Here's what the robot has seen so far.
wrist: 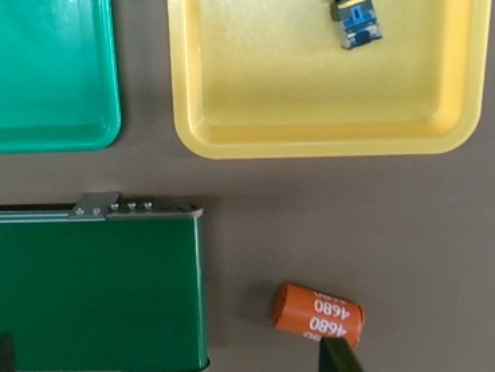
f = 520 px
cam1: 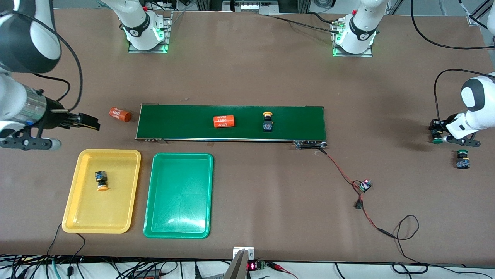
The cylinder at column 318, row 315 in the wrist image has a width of 4.4 centimetres.
